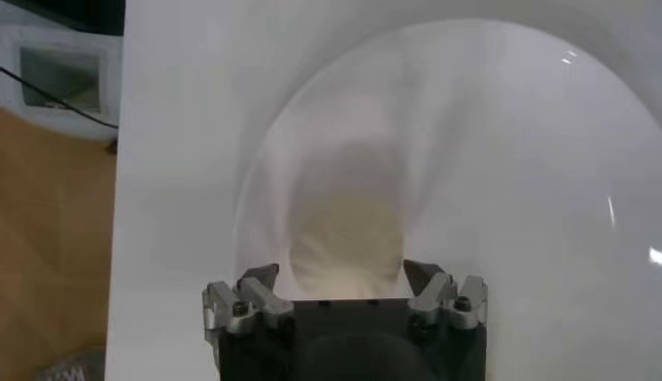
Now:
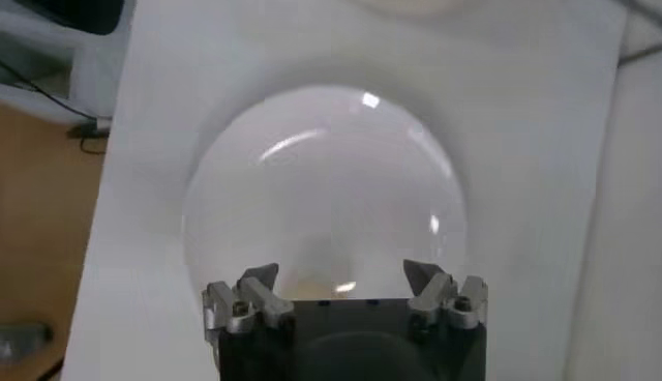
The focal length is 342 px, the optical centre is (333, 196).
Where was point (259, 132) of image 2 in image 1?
[331, 106]
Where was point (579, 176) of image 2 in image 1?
out of view
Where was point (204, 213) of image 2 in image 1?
[264, 241]
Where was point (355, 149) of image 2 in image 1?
[480, 115]
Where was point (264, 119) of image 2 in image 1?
[337, 85]
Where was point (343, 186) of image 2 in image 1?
[467, 175]
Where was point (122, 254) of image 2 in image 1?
[158, 309]
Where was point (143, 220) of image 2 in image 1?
[179, 257]
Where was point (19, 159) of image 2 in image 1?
[68, 183]
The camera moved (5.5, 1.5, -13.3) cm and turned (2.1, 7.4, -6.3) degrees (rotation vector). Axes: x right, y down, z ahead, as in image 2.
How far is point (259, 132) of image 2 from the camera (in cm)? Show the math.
Match in image 1: (331, 106)
Lens distortion: small
Without the rotation = (331, 106) rotated by (-2.1, -7.4, 6.3) degrees = (296, 117)
Shift in x = 296 - 259 = 37 px
Pixels from centre = 296 - 333 = -37 px
Depth = (focal length * move right - pixels from centre * move ahead) / shift = (342 * 5.5 - (-37) * (-13.3)) / 37 = (1881 - 492.1) / 37 = 1388.9 / 37 = 37.5 cm
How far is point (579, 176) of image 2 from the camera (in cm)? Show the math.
Match in image 1: out of view, so can't triangulate
Estimated depth: about 44.9 cm
